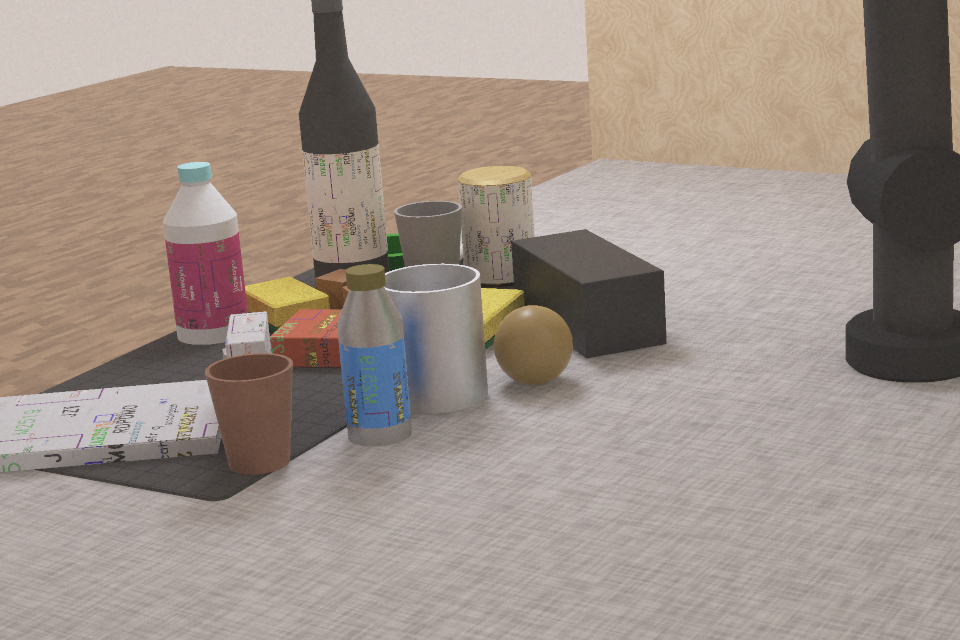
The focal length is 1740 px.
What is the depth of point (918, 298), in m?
1.406
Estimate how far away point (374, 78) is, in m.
7.012
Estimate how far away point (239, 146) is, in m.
5.823
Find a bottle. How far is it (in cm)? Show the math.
Position in the image: (373, 361)
Edges: (364, 264), (380, 445)
Apparent span = sqrt((380 - 364)**2 + (445 - 264)**2) = 182 px
Actual span ~ 14.2 cm
Depth = focal length * actual span / apparent span = 1740 * 14.2 / 182 = 135.8 cm
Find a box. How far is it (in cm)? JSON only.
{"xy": [593, 290], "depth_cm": 149.9}
